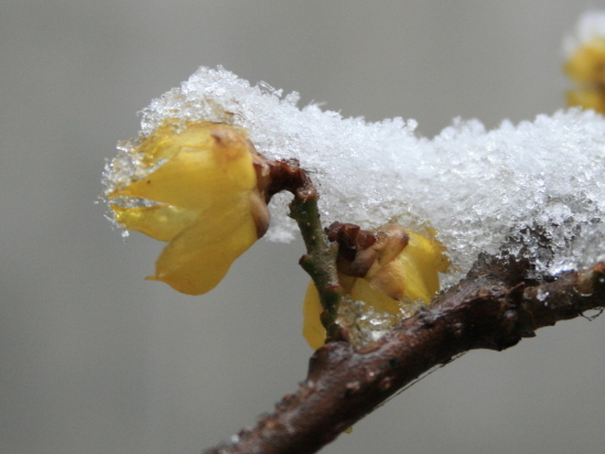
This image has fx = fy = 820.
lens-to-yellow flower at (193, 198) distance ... 8.5 centimeters
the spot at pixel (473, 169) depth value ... 9.6 centimeters
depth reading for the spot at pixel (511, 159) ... 9.5 centimeters
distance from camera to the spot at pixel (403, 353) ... 8.4 centimeters
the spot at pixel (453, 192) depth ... 9.5 centimeters
